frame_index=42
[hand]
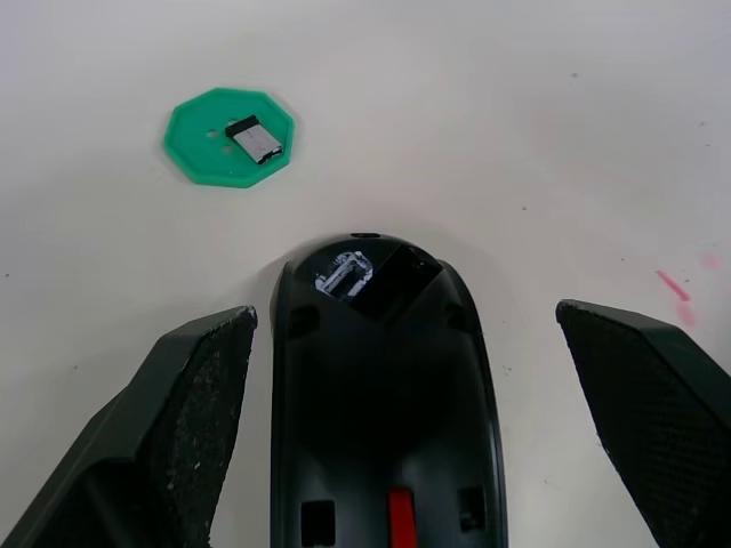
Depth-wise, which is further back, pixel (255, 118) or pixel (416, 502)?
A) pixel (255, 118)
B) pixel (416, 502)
A
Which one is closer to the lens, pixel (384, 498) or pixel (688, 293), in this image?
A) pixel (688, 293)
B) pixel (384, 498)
B
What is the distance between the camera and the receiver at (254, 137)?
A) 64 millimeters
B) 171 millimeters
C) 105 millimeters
B
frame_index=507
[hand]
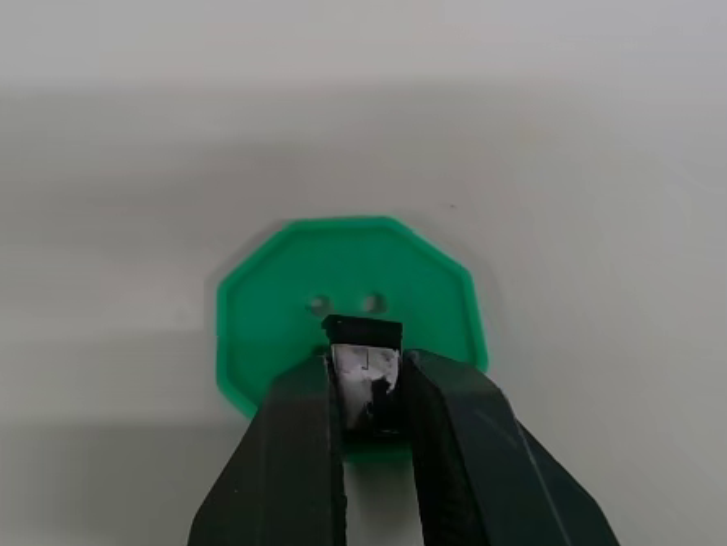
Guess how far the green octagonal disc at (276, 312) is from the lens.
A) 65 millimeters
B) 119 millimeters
B
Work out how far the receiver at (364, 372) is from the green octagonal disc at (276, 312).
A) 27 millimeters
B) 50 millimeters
A
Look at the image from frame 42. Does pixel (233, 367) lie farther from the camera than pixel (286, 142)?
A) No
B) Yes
A
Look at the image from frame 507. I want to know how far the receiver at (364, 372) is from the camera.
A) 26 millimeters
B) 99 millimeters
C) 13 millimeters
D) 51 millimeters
B
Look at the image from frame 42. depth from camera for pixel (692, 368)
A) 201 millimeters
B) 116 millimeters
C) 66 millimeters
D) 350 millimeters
C
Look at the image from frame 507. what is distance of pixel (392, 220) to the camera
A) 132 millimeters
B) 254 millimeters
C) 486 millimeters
A
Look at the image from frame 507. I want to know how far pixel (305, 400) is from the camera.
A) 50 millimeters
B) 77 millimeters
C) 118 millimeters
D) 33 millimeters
B
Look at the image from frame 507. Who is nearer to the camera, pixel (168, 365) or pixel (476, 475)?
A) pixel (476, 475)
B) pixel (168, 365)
A
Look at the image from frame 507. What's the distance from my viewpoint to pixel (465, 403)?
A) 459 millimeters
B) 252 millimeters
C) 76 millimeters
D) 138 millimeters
C
